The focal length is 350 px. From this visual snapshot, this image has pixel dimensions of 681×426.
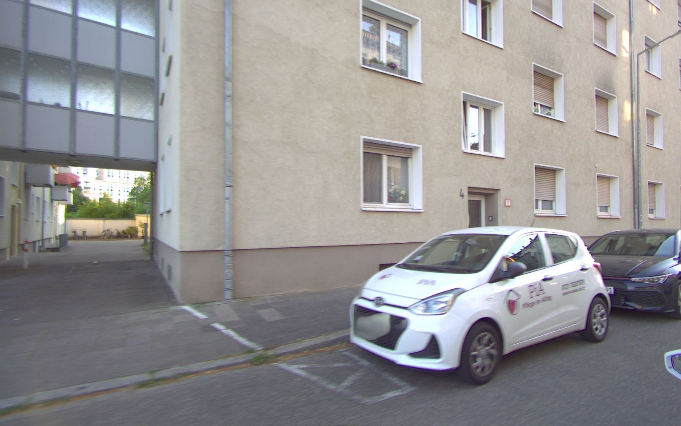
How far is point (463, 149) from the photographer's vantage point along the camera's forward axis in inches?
369

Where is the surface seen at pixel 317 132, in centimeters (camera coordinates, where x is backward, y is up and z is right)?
(-708, 161, -51)

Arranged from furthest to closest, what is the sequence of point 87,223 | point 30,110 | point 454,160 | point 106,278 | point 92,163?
1. point 87,223
2. point 92,163
3. point 30,110
4. point 454,160
5. point 106,278

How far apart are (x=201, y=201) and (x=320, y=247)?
2446mm

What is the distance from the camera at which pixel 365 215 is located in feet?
25.3

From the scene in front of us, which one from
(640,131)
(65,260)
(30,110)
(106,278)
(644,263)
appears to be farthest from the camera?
(640,131)

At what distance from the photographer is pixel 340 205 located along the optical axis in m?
7.40

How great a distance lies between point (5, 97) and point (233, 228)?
28.6ft

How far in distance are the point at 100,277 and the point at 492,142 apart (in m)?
10.8

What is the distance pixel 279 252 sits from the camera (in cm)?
671

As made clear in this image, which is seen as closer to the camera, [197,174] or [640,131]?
[197,174]

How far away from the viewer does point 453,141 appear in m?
9.18

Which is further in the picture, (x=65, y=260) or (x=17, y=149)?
(x=65, y=260)

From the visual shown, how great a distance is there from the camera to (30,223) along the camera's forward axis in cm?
1945

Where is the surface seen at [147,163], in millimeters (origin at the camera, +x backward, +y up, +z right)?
(-13058, 1887, -7313)

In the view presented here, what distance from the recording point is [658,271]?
5.71 m

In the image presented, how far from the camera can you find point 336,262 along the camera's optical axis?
7.37 m

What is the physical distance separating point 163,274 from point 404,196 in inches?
246

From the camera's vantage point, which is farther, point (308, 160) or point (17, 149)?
point (17, 149)

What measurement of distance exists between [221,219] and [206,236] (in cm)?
38

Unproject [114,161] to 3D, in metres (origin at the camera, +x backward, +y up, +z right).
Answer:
(-12.51, 1.87, -8.18)

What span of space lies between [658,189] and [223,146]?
19560 millimetres

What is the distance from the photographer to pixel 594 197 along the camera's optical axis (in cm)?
1306
